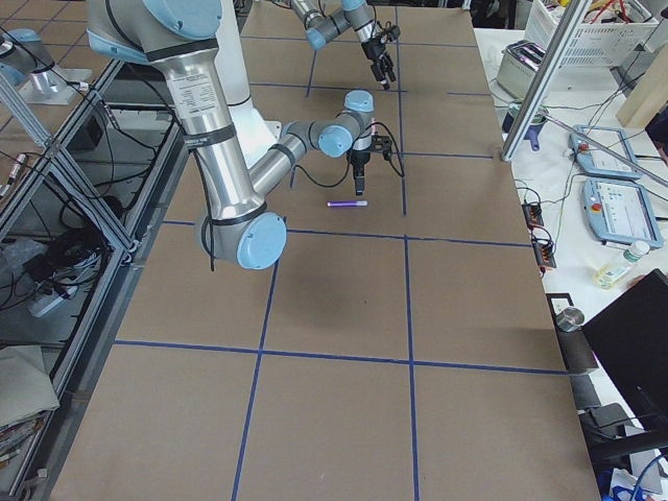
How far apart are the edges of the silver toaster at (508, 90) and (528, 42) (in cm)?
22.6
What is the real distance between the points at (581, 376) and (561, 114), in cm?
126.4
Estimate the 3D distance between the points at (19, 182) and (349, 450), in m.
1.48
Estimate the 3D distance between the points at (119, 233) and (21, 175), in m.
0.66
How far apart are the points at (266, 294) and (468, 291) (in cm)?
59.0
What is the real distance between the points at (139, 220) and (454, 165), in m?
1.77
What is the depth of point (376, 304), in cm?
110.4
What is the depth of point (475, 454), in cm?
88.7
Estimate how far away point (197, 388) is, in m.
0.97
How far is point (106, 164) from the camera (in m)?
2.48
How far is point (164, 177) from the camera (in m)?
2.52
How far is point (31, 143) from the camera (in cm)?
152.5
